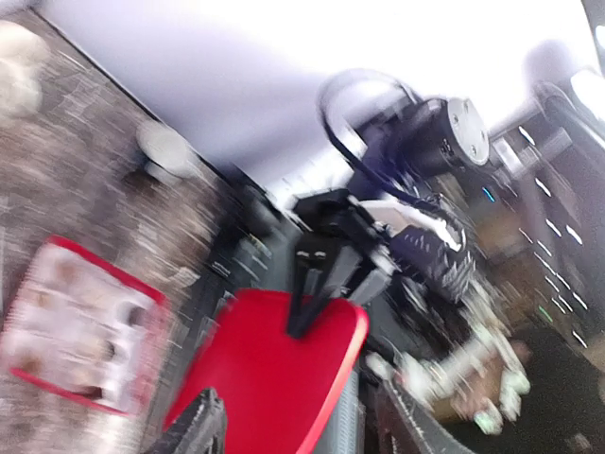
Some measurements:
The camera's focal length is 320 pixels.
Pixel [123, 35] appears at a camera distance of 0.59 metres.
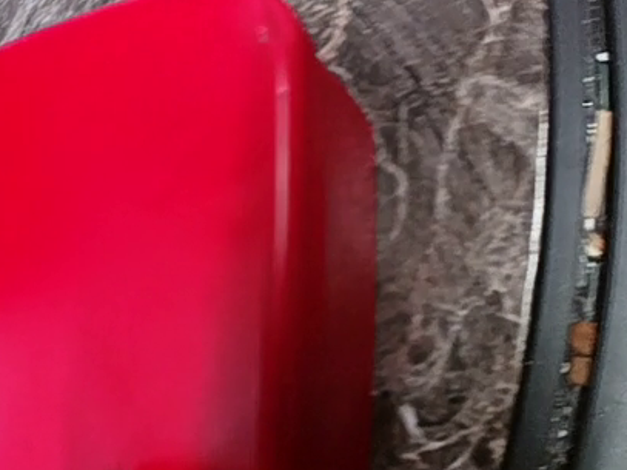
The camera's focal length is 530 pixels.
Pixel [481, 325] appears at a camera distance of 0.13 metres.
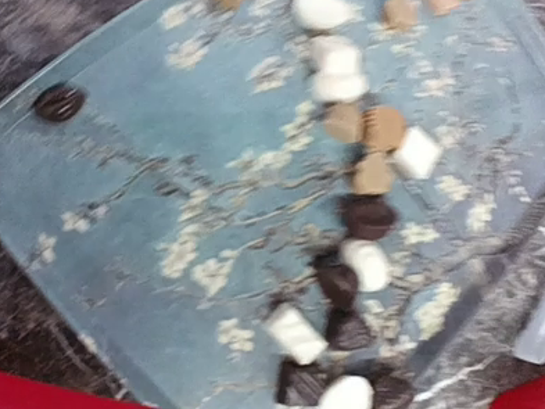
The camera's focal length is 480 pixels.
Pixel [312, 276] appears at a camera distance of 0.30 metres.
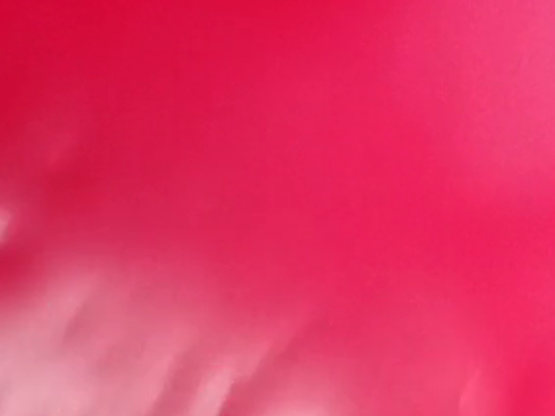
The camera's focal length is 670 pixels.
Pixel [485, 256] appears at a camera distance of 0.09 metres.
